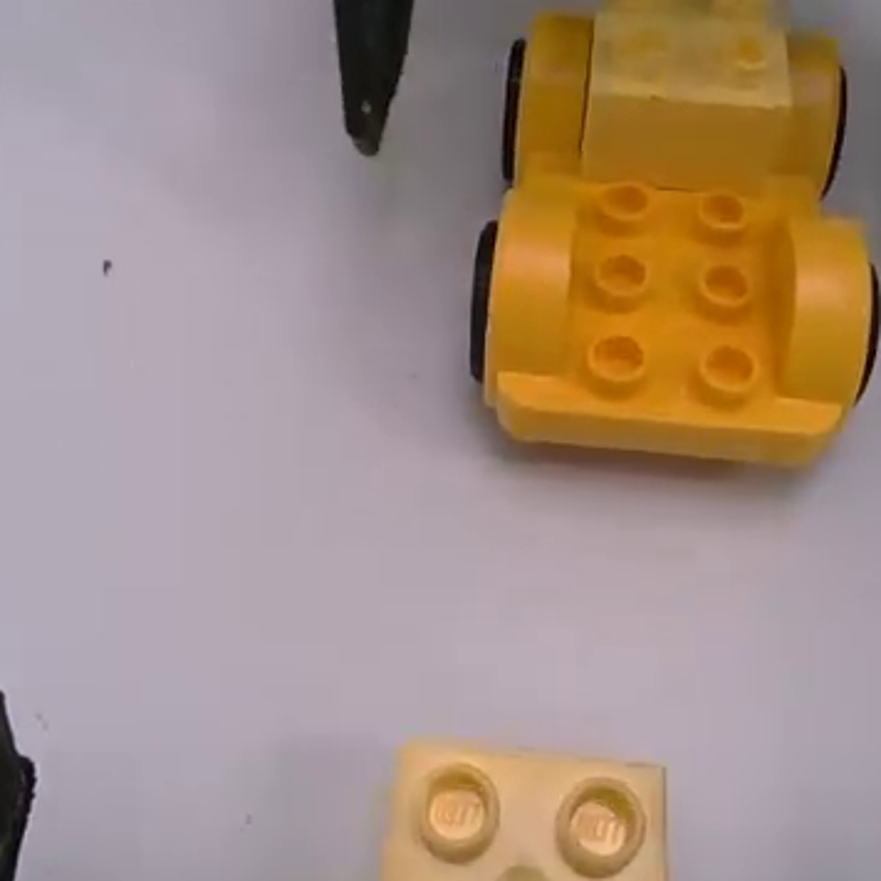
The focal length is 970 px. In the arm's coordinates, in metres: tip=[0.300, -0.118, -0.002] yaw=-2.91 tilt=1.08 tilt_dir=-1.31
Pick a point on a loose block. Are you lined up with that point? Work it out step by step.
Loose block: at (525, 872)
Going straight down, the gripper lands at: (495, 799)
Gap right in the image ≈ 0.003 m
Gap up in the image ≈ -0.008 m
Image right, in the arm's axes = (cos(yaw), sin(yaw)) = (cos(-2.91), sin(-2.91)) = (-0.973, -0.230)
Image up, in the arm's axes = (-sin(yaw), cos(yaw)) = (0.230, -0.973)
Move = gap right · image right + gap up · image up = 0.003 · (-0.973, -0.230) + (-0.008) · (0.230, -0.973) = (-0.005, 0.007) m
Goal = tip + move = (0.300, -0.118) + (-0.005, 0.007) = (0.295, -0.111) m
Distance to move = √((-0.005)² + 0.007²) = 0.009 m
Lined up (within 0.02 m)? 0.009 < 0.02, so yes
